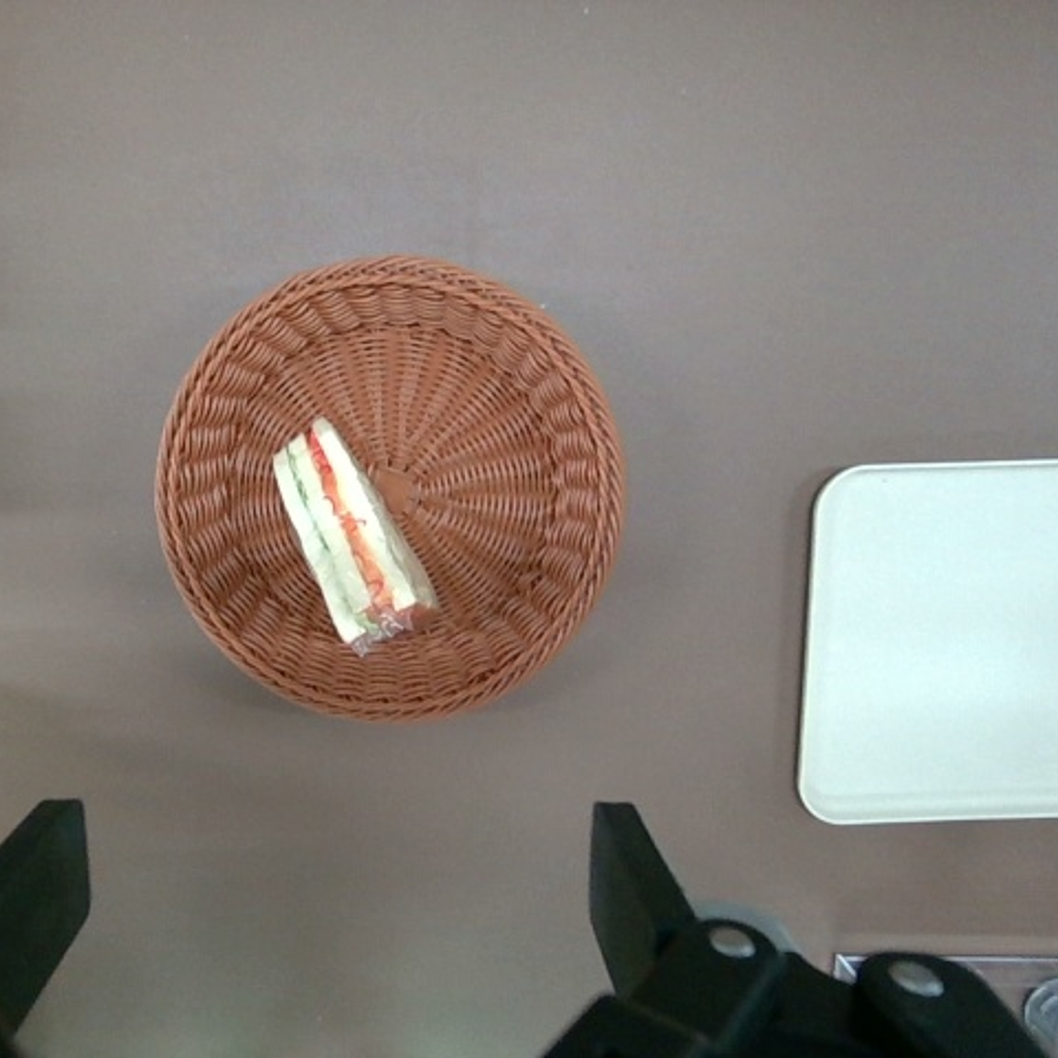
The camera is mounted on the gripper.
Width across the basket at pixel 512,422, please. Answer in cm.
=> 29.1 centimeters
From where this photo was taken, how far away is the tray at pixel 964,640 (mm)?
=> 608 millimeters
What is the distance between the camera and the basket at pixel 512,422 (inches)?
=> 22.4 inches
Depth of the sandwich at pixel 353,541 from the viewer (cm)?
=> 49.8 centimeters
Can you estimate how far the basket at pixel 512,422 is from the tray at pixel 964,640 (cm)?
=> 36.4 centimeters
